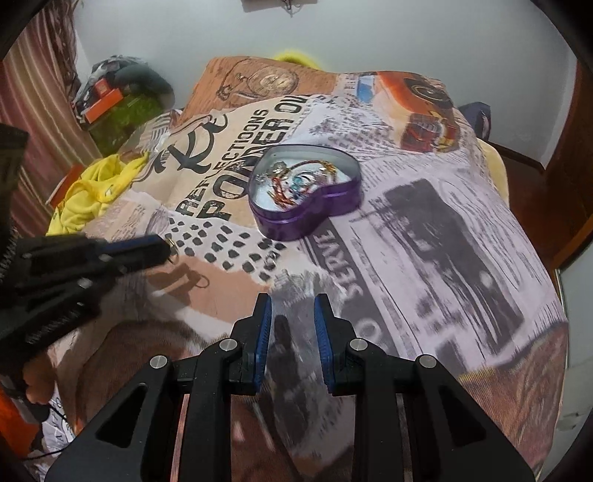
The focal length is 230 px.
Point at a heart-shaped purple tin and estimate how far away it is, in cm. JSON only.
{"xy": [299, 184], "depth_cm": 19.2}
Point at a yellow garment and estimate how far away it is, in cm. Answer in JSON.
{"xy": [106, 178], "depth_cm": 47.9}
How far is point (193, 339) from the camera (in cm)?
14.0
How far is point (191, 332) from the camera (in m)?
0.14
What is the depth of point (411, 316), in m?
0.12
